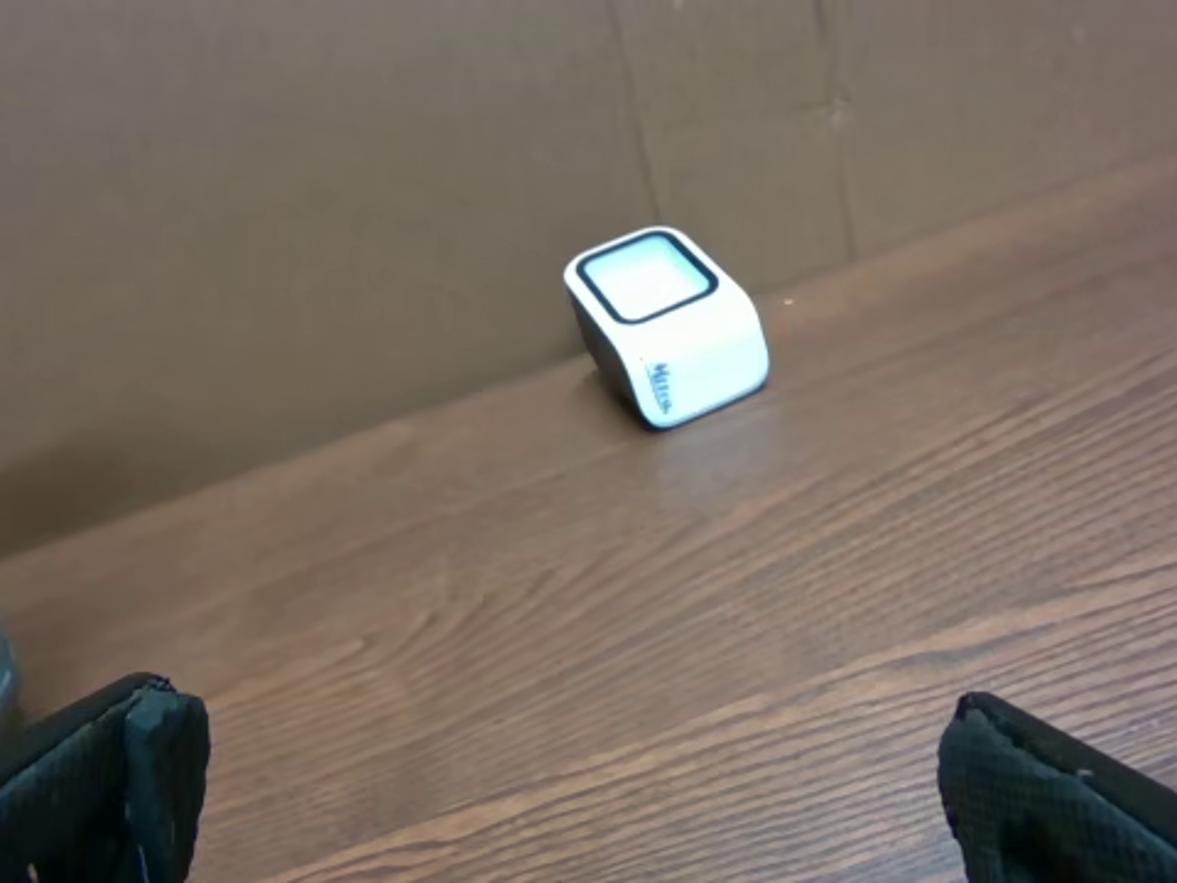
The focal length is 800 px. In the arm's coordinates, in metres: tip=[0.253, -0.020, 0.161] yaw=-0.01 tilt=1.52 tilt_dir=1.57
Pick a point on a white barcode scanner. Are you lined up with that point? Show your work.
White barcode scanner: at (668, 315)
Spot straight below the gripper: below the picture
Gap right in the picture ≈ 0.036 m
Gap up in the picture ≈ 0.390 m
Picture right, in the arm's axes = (cos(yaw), sin(yaw)) = (cos(-0.01), sin(-0.01)) = (1.000, -0.010)
Picture up, in the arm's axes = (-sin(yaw), cos(yaw)) = (0.010, 1.000)
Move = gap right × picture right + gap up × picture up = 0.036 × (1.000, -0.010) + 0.390 × (0.010, 1.000) = (0.040, 0.390) m
Target = tip + move = (0.253, -0.020) + (0.040, 0.390) = (0.293, 0.370) m
Length of the move = √(0.040² + 0.390²) = 0.392 m
Lined up (within 0.02 m)? 0.392 ≥ 0.02, so no
